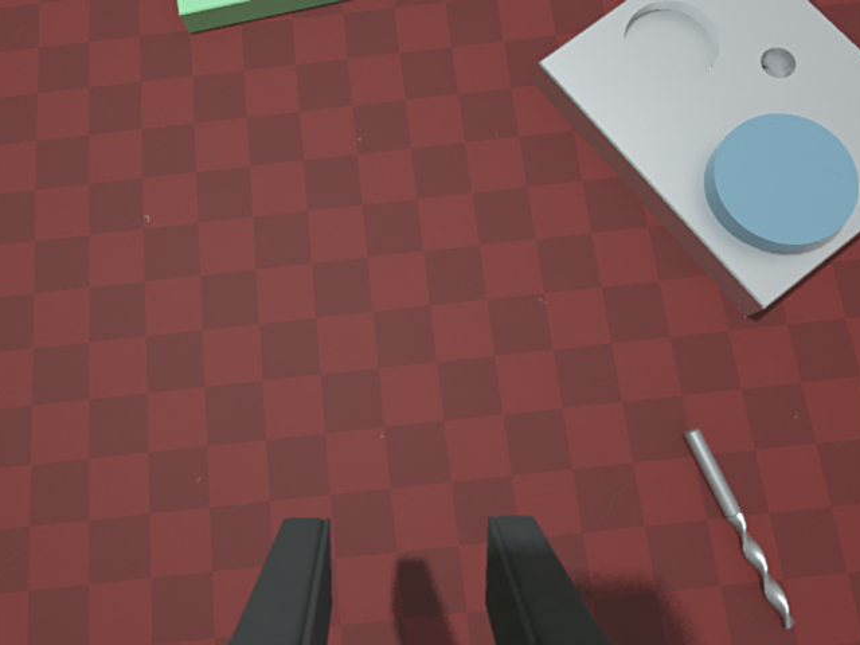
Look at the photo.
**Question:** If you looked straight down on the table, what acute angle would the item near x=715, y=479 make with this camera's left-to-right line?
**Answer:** Roughly 67°.

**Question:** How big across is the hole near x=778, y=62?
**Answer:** Roughly 1.1 cm.

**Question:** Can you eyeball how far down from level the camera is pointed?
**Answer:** Roughly 78°.

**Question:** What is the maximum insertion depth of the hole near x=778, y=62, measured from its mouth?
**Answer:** Roughly 0.9 cm.

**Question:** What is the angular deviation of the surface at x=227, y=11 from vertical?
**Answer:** Roughly 2°.

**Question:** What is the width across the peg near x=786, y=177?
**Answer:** Roughly 4.1 cm.

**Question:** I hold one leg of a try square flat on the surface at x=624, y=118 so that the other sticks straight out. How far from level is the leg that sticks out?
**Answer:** Roughly 90°.

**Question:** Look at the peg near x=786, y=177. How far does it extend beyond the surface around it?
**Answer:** Roughly 0.7 cm.

